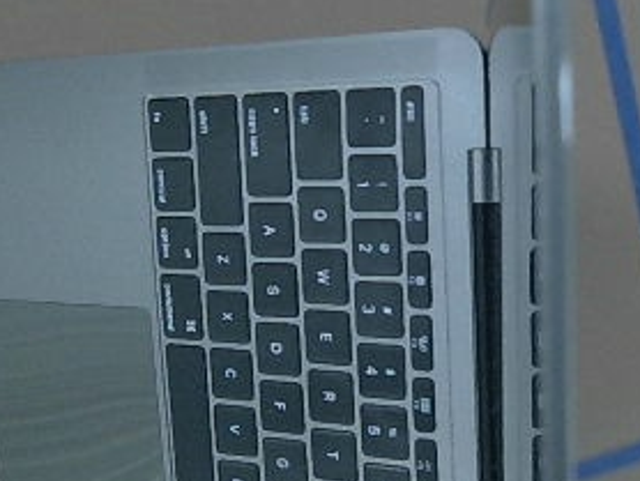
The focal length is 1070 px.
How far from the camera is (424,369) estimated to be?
30.6 centimetres

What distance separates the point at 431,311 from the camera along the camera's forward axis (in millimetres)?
303

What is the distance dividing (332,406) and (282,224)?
0.186ft

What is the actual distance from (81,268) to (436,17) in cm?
17.2

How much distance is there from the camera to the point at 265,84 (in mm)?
323

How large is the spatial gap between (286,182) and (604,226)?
17.6 centimetres

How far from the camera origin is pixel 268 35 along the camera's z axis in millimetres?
429

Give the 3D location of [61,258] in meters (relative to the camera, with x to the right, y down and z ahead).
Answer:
(-0.083, 0.006, 0.364)

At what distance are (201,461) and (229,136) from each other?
10.4cm

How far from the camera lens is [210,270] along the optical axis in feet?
1.113

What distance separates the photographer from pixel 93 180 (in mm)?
354

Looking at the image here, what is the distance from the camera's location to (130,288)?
35.4cm

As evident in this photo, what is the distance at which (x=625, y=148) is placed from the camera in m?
0.438

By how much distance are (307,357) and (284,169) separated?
0.057m

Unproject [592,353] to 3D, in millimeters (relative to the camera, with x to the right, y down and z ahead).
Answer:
(116, 48, 446)

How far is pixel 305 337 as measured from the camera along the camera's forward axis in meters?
0.335

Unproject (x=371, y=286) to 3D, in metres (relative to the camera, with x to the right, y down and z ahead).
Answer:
(0.015, 0.013, 0.311)

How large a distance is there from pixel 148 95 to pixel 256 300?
7.1 centimetres
